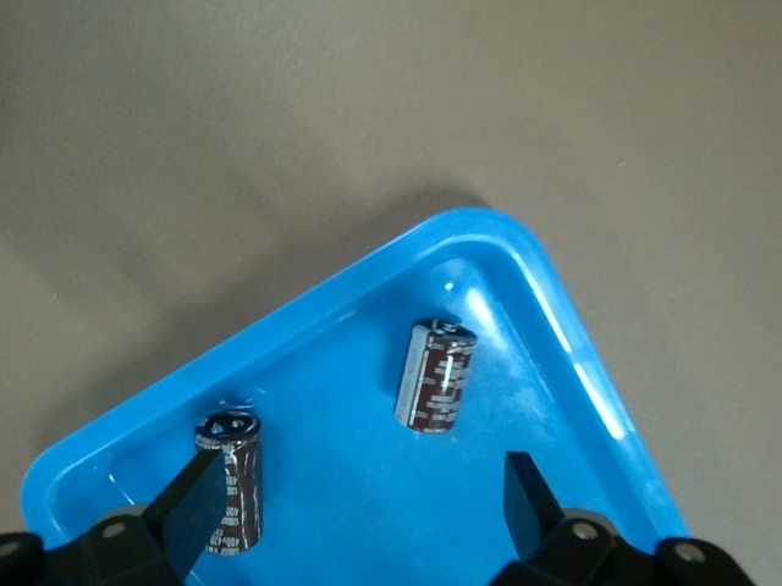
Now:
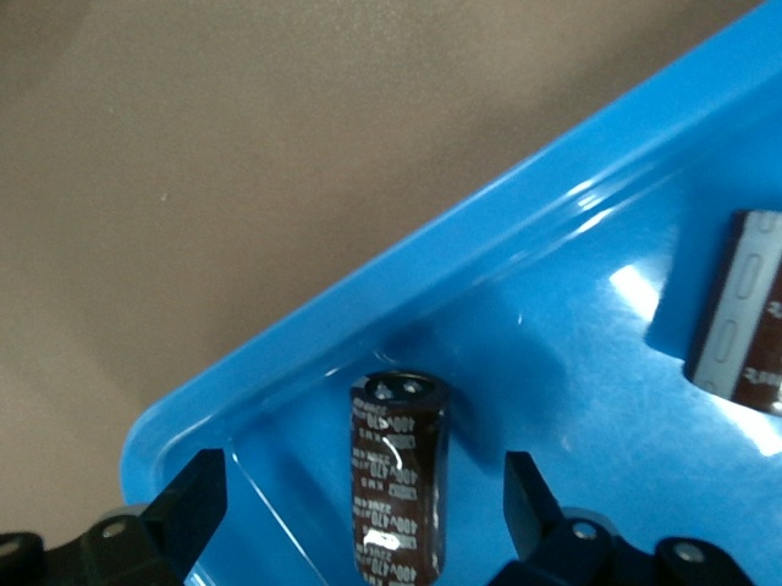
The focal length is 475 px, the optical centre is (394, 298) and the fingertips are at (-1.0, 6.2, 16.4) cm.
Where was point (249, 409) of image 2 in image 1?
[126, 441]
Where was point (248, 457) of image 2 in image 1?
[121, 475]
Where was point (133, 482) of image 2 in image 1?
[32, 504]
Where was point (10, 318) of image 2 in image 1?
out of view
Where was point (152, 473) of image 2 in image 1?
[47, 495]
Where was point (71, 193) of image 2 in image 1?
out of view
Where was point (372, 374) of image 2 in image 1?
[211, 415]
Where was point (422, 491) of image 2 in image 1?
[242, 489]
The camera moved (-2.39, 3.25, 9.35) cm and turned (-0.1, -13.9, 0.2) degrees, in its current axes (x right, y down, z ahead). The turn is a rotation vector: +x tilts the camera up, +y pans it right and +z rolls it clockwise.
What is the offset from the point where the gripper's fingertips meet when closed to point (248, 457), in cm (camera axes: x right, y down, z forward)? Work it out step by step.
Match in image 1: (121, 475)
Lens distortion: small, but the point shifts too little to triangulate reliably
Depth by eye ≈ 17.1 cm
Right of the camera = (x - centre x) × depth / focal length = (248 - 394) × 17.1 / 475 = -5.3 cm
Down from the camera = (y - centre y) × depth / focal length = (457 - 298) × 17.1 / 475 = 5.7 cm
Offset = (right, down, depth) - fingertips = (-5.3, 5.7, 17.1) - (-1.0, 6.2, 16.4) = (-4.3, -0.5, 0.7) cm
Between the fingers? maybe
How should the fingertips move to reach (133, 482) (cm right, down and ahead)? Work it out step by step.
Match in image 1: (32, 504)
Lens distortion: small
Corrected for the turn = (32, 504) rotated by (0.1, 13.9, -0.2) degrees = (189, 477)
Shift in x = 189 - 133 = 56 px
Pixels from centre = 189 - 394 = -205 px
Depth = (focal length × move right - pixels from centre × move ahead) / shift = (475 × (-2.39) - (-205) × 9.35) / 56 = (-1135.25 - (-1916.75)) / 56 = 781.5 / 56 = 14.0 cm
Right of the camera = (x - centre x) × depth / focal length = (133 - 394) × 14.0 / 475 = -7.7 cm
Down from the camera = (y - centre y) × depth / focal length = (482 - 298) × 14.0 / 475 = 5.4 cm
Offset = (right, down, depth) - fingertips = (-7.7, 5.4, 14.0) - (-1.0, 6.2, 16.4) = (-6.7, -0.8, -2.4) cm
Between the fingers? no
